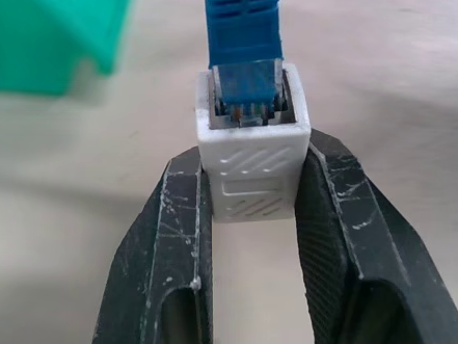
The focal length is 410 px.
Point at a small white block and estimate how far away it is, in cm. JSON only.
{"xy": [251, 163], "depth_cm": 8.2}
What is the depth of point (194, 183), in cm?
7.7
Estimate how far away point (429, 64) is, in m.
0.224
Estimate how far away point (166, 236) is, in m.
0.065
